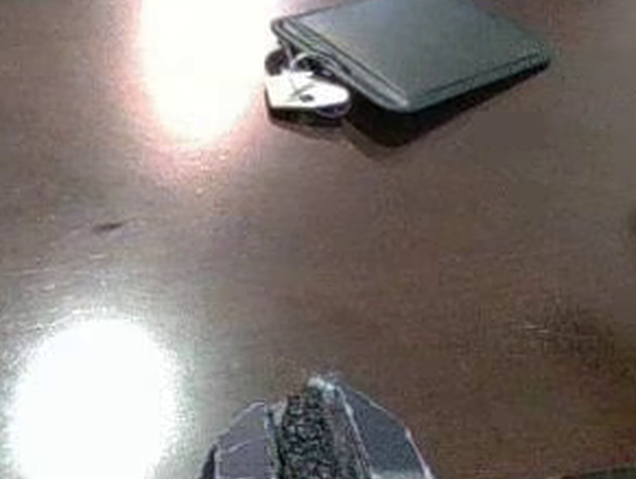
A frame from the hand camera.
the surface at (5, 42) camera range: 32 centimeters
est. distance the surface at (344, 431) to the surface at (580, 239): 23 centimeters
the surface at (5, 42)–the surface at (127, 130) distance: 6 centimeters
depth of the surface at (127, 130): 30 centimeters
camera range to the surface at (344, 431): 9 centimeters
